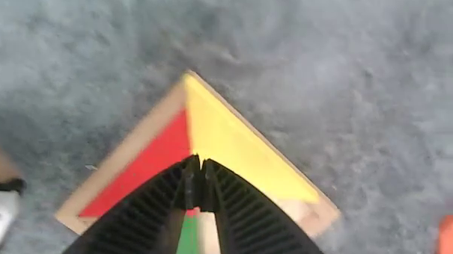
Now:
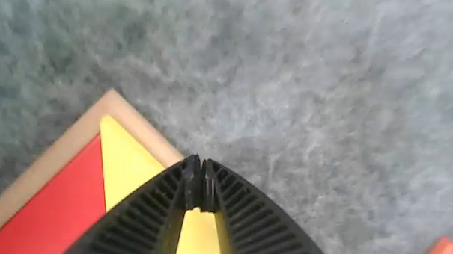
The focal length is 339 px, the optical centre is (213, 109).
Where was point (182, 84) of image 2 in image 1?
[249, 65]
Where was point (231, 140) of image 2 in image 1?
[289, 110]
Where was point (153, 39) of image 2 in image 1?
[224, 27]
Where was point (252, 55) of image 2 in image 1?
[310, 38]
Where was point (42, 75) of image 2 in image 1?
[136, 60]
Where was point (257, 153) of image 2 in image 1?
[312, 120]
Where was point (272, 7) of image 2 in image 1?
out of view
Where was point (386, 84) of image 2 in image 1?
[433, 59]
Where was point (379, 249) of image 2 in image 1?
[414, 199]
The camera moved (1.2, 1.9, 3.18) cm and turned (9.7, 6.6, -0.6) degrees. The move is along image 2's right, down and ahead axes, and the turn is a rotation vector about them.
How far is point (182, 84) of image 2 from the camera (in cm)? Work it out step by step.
In image 1: (249, 65)
Lens distortion: small
Corrected for the turn = (249, 65) rotated by (-9.7, -6.6, 0.6) degrees = (210, 123)
Shift in y = 123 - 84 = 39 px
Pixels from centre = 123 - 109 = 14 px
Depth = (focal length * move down - pixels from centre * move ahead) / shift = (339 * 1.9 - 14 * 3.18) / 39 = (644.1 - 44.52) / 39 = 599.58 / 39 = 15.4 cm
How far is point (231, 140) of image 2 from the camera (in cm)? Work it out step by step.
In image 1: (289, 110)
Lens distortion: small
Corrected for the turn = (289, 110) rotated by (-9.7, -6.6, 0.6) degrees = (249, 168)
Shift in y = 168 - 140 = 28 px
Pixels from centre = 168 - 109 = 59 px
Depth = (focal length * move down - pixels from centre * move ahead) / shift = (339 * 1.9 - 59 * 3.18) / 28 = (644.1 - 187.62) / 28 = 456.48 / 28 = 16.3 cm
